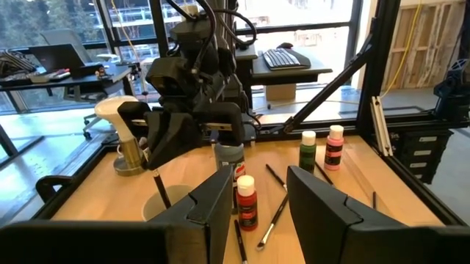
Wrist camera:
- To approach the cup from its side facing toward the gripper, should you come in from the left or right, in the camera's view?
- right
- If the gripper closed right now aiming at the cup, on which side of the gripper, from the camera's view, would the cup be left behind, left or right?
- left
